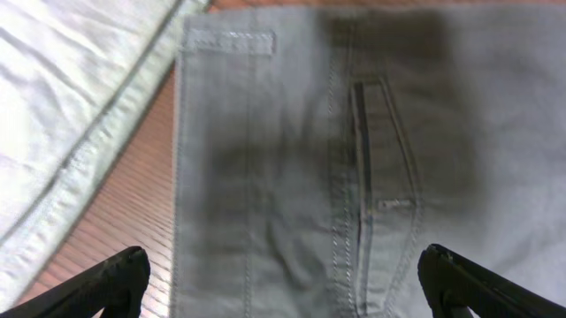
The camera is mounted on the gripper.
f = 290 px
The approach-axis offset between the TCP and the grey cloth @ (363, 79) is 11.5 cm.
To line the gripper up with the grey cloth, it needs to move 4.9 cm right.
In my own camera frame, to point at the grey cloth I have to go up.
